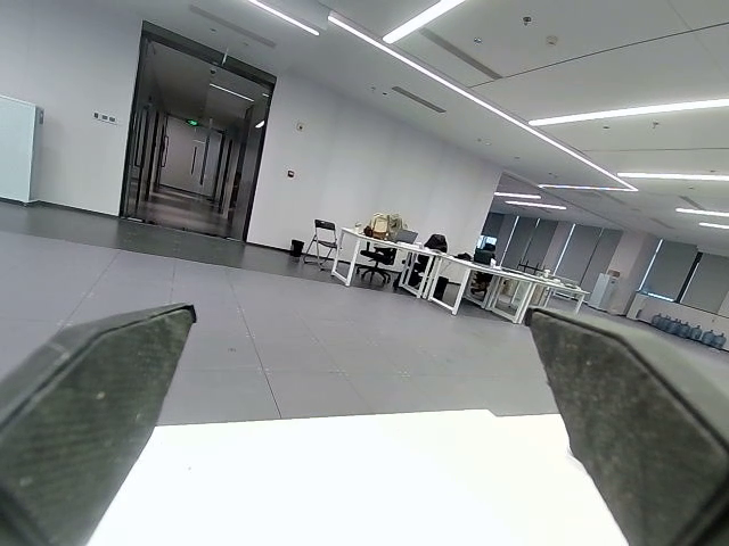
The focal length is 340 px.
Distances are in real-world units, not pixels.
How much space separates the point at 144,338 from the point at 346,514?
325 mm

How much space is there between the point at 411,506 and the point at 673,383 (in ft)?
1.19

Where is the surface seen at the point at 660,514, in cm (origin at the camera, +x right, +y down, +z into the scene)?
(5.6, 4.2, 6.4)

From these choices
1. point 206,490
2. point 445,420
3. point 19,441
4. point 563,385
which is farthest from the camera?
point 445,420

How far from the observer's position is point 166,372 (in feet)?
0.30

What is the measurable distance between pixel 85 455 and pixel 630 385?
10.8 cm

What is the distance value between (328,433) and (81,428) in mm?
397

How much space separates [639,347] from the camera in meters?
0.07

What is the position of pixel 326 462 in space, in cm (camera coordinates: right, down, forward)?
(-4.0, 19.0, 38.7)

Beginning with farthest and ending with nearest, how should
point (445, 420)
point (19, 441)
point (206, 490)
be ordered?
1. point (445, 420)
2. point (206, 490)
3. point (19, 441)

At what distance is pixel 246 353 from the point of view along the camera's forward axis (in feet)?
5.94

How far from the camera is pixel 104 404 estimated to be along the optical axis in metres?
0.07

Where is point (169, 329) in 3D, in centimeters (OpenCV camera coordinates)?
(-5.0, 1.0, 8.9)

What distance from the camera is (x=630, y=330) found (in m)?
0.07

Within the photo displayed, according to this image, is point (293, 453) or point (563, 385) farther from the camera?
point (293, 453)

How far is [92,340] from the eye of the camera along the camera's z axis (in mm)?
68

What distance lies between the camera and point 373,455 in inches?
16.41

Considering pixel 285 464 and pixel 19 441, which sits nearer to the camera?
pixel 19 441

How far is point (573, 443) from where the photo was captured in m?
0.09

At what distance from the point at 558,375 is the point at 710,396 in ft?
0.10

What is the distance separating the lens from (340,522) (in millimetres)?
322

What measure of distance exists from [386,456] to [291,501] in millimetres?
133

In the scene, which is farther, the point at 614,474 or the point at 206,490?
the point at 206,490
